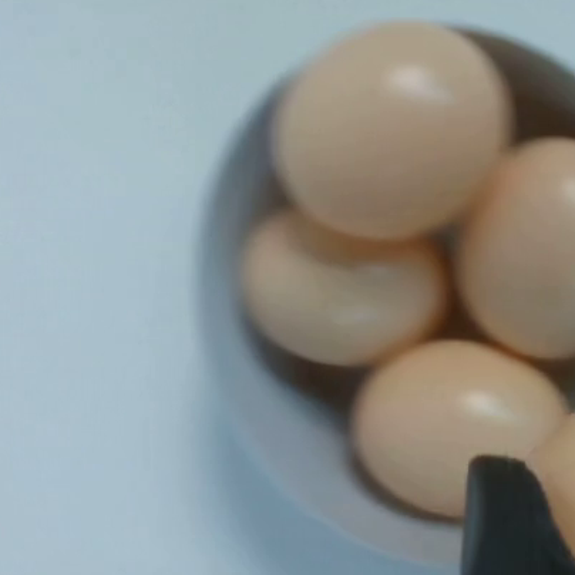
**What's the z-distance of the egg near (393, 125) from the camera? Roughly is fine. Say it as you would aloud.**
Nineteen centimetres.

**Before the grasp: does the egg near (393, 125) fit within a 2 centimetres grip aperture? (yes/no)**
No.

